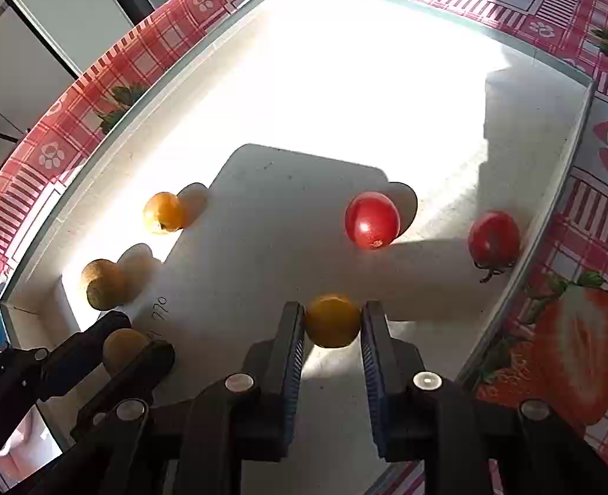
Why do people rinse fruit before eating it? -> Rinsing helps remove dirt, germs and residue from the surface.
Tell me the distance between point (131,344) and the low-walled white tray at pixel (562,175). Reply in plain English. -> About 191 mm.
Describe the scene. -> Several small round fruits, some red and some yellow-orange, are spread around a pale, shallow tray on a red and white patterned tablecloth. Black gripper fingers reach in from the bottom, with one orange fruit between them. Bright sunlight casts strong shadows across the tray.
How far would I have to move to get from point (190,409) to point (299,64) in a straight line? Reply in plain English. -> I get 195 mm.
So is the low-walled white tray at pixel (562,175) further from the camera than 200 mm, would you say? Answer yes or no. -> No
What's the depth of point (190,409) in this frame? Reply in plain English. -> I'd estimate 79 mm.
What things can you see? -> I can see small round red and yellow-orange fruits, a pale tray, black gripper fingers and a patterned tablecloth.
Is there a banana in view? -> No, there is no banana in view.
